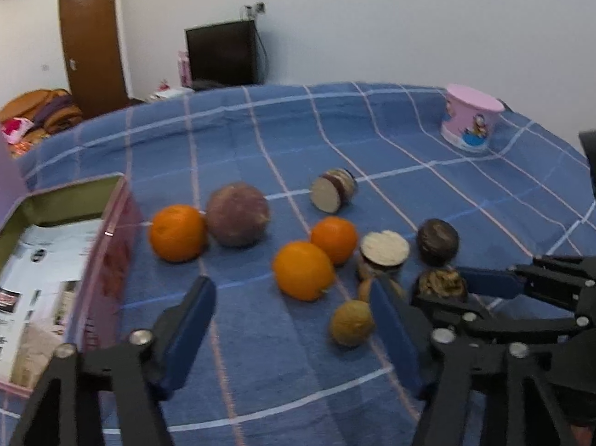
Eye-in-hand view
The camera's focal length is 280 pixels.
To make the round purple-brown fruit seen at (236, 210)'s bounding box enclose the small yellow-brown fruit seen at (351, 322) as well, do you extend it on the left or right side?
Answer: right
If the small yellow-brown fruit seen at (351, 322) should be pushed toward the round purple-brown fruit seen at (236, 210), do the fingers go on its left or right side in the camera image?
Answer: right
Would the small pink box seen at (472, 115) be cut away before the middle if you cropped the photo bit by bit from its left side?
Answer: no
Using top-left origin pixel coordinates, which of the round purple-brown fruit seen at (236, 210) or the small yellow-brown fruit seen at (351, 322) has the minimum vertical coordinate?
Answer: the round purple-brown fruit
